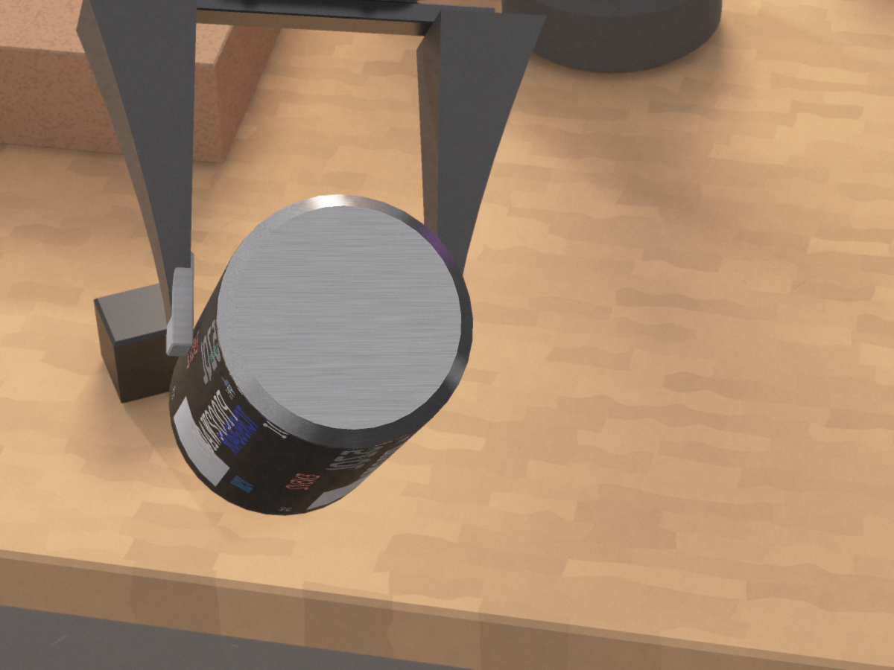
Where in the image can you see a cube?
(135, 342)

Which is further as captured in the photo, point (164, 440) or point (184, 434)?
point (164, 440)

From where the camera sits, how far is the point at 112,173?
1.070 meters

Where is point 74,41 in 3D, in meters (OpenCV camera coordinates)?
(-0.150, -0.119, 1.054)

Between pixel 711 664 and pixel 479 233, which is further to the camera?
pixel 479 233

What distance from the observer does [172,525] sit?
2.983ft

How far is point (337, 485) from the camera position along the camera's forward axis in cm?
72.0

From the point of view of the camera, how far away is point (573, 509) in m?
0.910

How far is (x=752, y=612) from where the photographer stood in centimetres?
87.0

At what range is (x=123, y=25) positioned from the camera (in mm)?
710

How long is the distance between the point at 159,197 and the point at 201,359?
0.050m

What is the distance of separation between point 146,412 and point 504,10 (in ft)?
0.918

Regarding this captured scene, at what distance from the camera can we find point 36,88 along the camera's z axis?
1062 millimetres

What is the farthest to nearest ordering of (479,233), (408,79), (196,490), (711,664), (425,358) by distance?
(408,79), (479,233), (196,490), (711,664), (425,358)

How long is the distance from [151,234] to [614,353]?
29.7 centimetres

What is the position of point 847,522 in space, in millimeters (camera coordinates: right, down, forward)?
(138, 65, 901)

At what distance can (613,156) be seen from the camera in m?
1.070

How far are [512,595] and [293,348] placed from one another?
0.813ft
